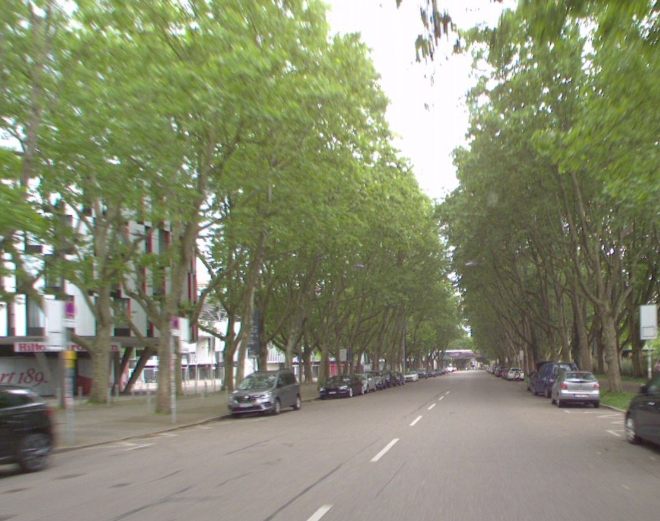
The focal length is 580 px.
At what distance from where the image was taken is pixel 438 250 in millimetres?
52759

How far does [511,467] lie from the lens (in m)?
7.97

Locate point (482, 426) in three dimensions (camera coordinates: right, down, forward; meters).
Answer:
(3.92, 4.17, 14.00)

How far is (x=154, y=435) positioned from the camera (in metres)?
17.9

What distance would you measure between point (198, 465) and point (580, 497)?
6.66m

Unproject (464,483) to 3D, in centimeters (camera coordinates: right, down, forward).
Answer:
(172, 284, 700)

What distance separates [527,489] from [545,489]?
0.71 ft

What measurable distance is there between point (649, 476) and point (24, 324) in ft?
161

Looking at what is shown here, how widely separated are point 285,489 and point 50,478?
4.80 meters

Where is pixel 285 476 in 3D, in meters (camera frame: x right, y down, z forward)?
(-0.63, 3.07, 8.28)

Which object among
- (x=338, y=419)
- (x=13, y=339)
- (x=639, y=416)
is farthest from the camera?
(x=13, y=339)

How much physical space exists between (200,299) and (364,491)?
32681mm

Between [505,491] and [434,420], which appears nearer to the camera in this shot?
[505,491]

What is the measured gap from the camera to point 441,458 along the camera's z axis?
9.12 meters

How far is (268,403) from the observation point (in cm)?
2257

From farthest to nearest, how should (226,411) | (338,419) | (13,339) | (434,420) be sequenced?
(13,339)
(226,411)
(338,419)
(434,420)

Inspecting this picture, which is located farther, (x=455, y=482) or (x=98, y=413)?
(x=98, y=413)

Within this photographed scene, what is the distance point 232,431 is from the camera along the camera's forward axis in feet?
55.2

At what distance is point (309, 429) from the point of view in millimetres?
15928

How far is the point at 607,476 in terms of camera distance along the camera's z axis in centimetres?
686

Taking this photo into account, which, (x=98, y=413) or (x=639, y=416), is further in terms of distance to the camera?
(x=98, y=413)

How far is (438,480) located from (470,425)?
7.82 m

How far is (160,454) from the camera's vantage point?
12.3 metres
